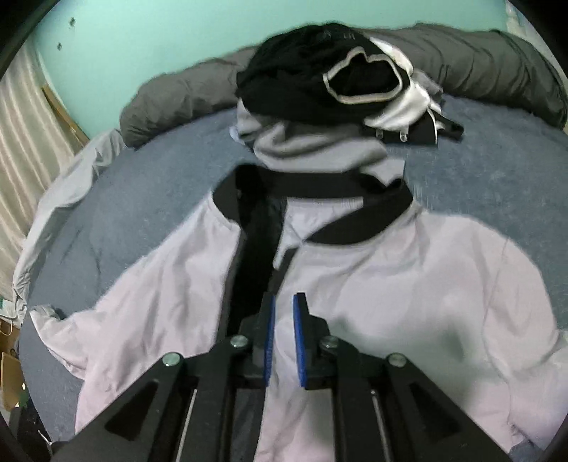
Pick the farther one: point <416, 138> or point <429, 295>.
Point <416, 138>
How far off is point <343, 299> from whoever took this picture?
About 0.175 m
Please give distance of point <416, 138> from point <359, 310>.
About 0.288 m
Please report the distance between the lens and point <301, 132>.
About 0.311 m
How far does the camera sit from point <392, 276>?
About 0.172 m
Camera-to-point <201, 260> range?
About 0.187 m
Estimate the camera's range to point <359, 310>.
About 0.165 m
